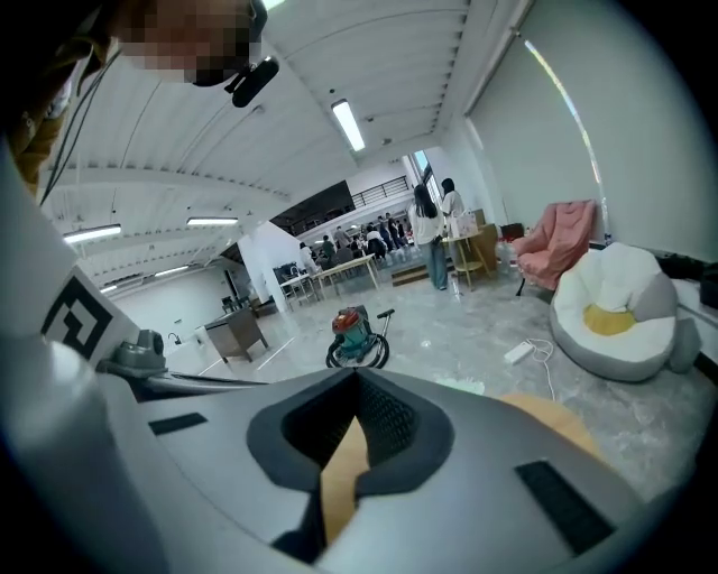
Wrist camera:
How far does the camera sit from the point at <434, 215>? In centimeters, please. 212.0 centimeters.
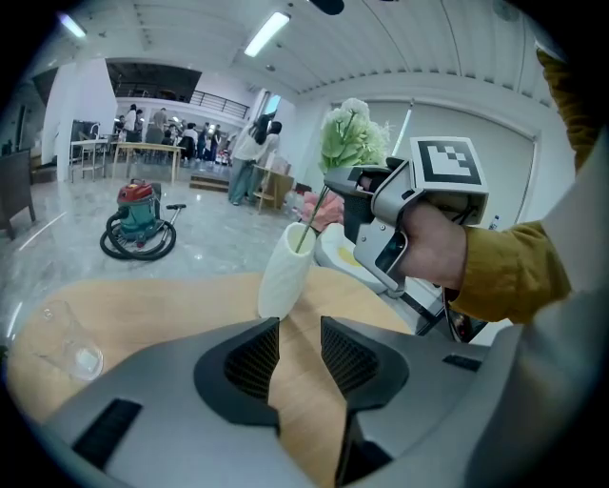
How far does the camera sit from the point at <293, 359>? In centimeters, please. 22.8 centimeters.
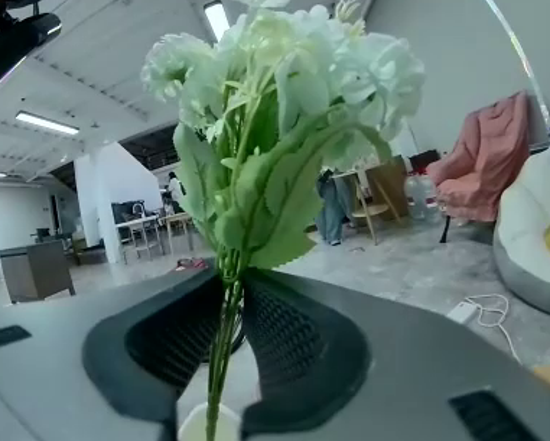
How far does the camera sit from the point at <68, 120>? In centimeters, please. 257.6 centimeters.
